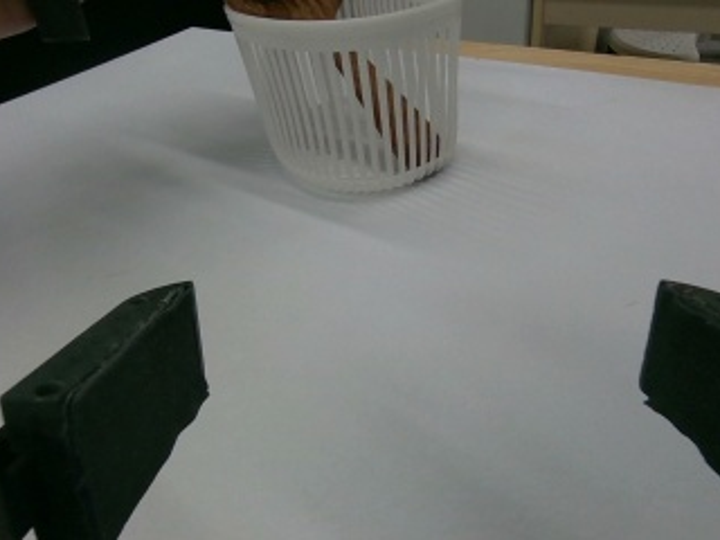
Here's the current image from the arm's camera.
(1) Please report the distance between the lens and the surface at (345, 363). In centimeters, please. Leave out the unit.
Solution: 19.3
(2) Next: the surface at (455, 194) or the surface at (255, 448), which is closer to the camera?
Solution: surface at (255, 448)
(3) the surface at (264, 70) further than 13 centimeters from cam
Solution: Yep
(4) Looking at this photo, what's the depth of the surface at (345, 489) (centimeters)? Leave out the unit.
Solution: 15.5
